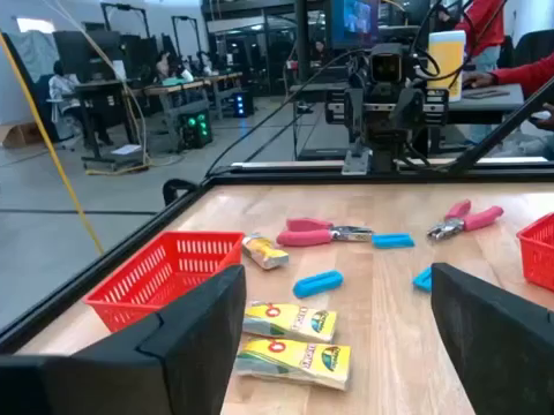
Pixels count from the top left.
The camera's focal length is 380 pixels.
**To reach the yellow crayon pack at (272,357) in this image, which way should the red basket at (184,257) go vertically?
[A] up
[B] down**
B

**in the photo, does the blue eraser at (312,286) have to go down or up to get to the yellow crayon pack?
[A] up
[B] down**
B

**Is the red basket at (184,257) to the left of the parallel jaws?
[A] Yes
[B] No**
A

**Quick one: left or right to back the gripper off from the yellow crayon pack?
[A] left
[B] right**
B

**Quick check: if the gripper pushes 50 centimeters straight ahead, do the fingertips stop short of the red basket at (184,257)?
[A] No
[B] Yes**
A

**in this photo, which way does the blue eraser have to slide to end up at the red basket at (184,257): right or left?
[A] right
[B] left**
B

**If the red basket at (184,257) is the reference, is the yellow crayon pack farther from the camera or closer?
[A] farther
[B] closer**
B

